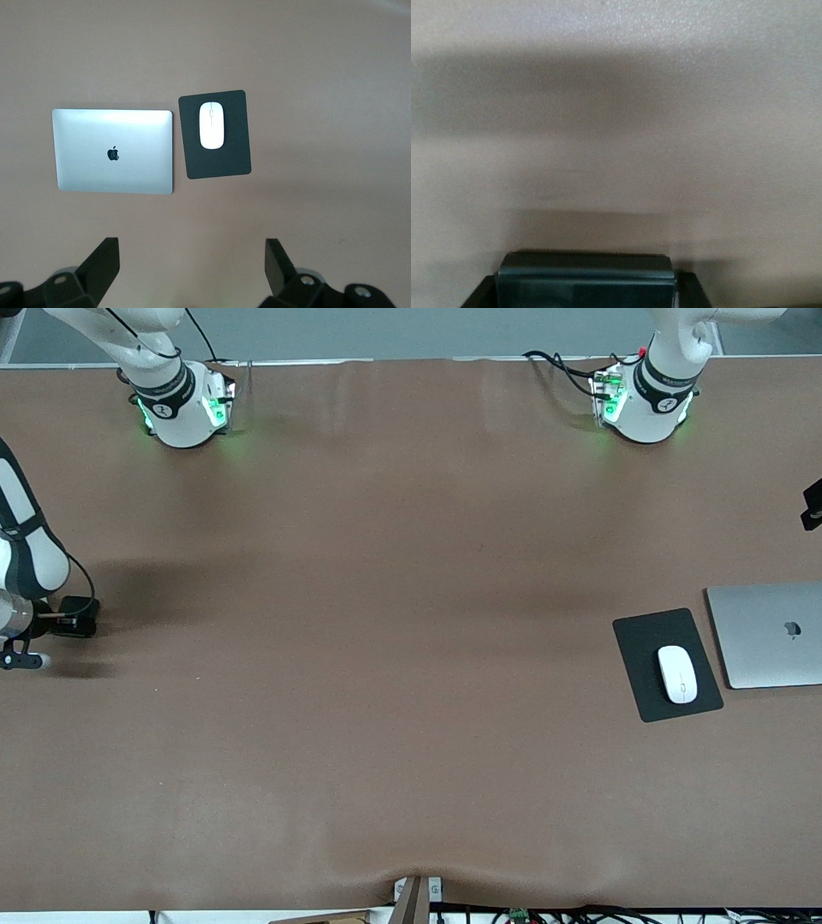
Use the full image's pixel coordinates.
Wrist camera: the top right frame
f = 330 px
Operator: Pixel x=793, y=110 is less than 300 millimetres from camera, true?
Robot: yes
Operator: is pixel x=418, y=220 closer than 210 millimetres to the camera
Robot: yes
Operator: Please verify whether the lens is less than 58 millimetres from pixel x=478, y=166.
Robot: no
